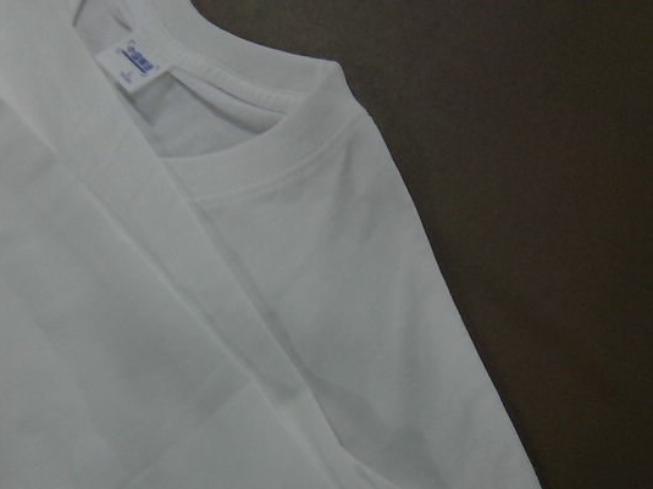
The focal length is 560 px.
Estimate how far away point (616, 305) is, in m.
0.20
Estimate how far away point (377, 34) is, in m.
0.24
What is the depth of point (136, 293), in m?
0.24
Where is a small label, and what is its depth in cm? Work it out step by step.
Location: (133, 61)
Opposite edges: (112, 76), (155, 46)
Size in the image = sqrt((155 - 112)^2 + (76 - 46)^2) = 52 px
Real size ≈ 2.5 cm
Distance = focal length * real size / size in the image = 560 * 2.5 / 52 = 26.9 cm
